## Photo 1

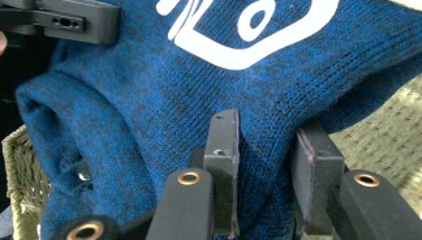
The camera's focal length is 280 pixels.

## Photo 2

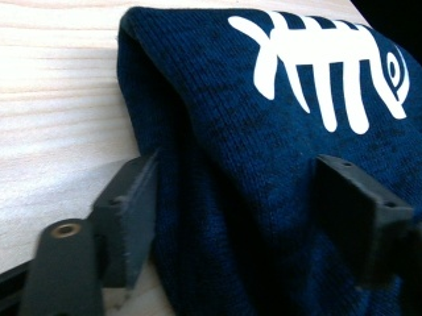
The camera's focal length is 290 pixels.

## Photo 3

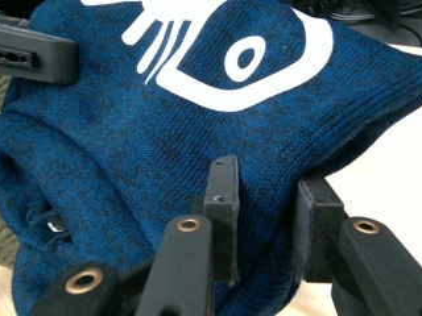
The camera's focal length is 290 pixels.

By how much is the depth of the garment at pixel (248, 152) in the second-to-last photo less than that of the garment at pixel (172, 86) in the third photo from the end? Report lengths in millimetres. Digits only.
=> 57
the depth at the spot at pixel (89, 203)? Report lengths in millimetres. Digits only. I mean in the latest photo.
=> 149
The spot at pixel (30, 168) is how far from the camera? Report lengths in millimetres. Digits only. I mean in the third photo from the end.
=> 282
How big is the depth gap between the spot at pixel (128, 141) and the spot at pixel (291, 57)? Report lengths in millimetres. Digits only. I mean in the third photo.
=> 41
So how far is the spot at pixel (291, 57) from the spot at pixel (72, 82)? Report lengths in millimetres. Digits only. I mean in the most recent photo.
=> 130
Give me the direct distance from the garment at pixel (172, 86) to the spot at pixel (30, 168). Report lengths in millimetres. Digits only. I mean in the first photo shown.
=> 220
